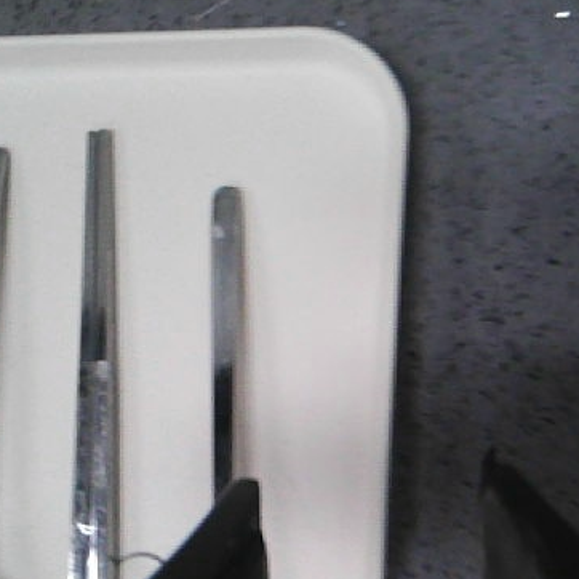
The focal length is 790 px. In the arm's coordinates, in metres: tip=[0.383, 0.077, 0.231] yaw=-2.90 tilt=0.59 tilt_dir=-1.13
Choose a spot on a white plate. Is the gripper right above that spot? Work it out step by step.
White plate: pixel (290, 115)
Going straight down, the gripper lands at: (428, 511)
Gap right in the image ~ -0.039 m
Gap up in the image ~ 0.122 m
Image right, in the arm's axes = (cos(yaw), sin(yaw)) = (cos(-2.90), sin(-2.90)) = (-0.971, -0.239)
Image up, in the arm's axes = (-sin(yaw), cos(yaw)) = (0.239, -0.971)
Move = gap right * image right + gap up * image up = -0.039 * (-0.971, -0.239) + 0.122 * (0.239, -0.971) = (0.067, -0.109) m
Target = tip + move = (0.383, 0.077) + (0.067, -0.109) = (0.450, -0.032) m
Distance to move = sqrt(0.067**2 + (-0.109)**2) = 0.128 m
Lined up (within 0.02 m)? 0.128 >= 0.02, so no
